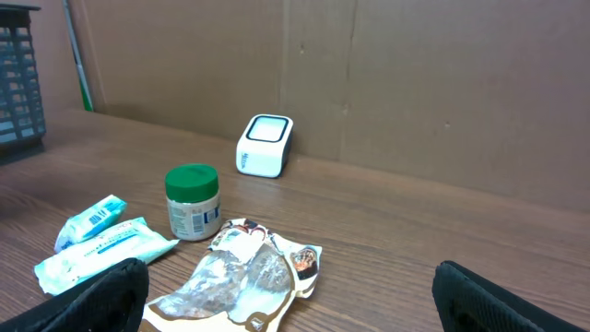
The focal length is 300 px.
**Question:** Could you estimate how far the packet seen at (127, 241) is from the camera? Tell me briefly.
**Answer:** 34.4 centimeters, roughly.

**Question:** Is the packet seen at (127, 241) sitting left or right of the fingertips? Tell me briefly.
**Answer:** Left, that's it.

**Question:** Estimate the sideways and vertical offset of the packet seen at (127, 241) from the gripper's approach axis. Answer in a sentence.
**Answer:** Move the gripper 19.2 centimeters to the left and 15.2 centimeters down.

